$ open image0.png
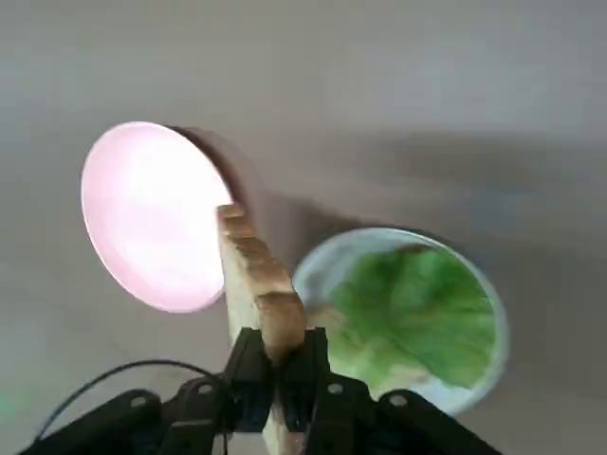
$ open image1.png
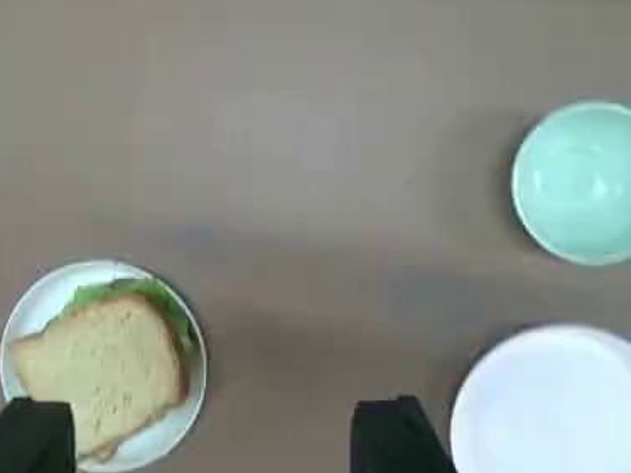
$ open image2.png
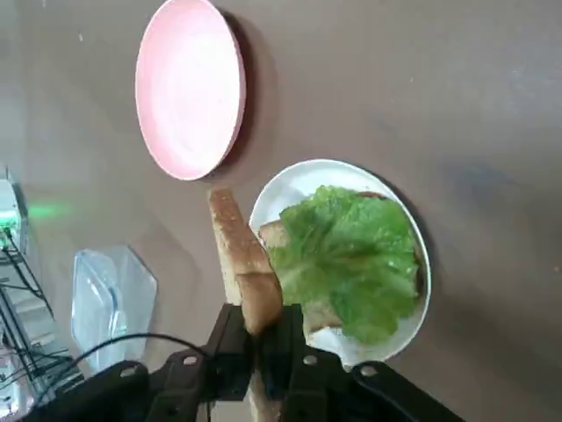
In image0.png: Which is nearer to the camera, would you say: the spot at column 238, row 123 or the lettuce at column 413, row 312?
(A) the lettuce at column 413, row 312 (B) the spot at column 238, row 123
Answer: A
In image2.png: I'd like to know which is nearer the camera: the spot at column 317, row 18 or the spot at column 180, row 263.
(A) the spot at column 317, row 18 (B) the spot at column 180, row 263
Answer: A
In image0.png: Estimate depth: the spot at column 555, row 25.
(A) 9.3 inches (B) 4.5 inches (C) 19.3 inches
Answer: A
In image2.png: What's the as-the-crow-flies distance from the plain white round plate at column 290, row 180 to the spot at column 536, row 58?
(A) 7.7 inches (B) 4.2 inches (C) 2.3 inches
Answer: A
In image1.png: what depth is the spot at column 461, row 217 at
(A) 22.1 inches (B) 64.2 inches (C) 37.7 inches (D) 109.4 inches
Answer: A
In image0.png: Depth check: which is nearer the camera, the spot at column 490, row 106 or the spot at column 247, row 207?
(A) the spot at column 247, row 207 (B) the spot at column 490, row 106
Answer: B
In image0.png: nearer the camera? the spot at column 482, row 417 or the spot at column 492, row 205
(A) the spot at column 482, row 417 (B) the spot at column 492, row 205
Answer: B
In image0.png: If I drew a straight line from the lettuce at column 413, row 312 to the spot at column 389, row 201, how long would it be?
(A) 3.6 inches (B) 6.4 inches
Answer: A
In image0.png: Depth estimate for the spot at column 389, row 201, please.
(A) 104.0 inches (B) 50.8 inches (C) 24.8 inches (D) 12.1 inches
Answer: D
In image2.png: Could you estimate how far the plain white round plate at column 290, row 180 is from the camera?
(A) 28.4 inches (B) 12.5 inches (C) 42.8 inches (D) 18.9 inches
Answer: B
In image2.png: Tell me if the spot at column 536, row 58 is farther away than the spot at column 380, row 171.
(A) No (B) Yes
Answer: A
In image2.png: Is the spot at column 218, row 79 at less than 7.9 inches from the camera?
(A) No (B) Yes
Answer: A
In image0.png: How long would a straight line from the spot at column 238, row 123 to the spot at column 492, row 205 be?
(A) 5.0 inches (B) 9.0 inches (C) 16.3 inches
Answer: B
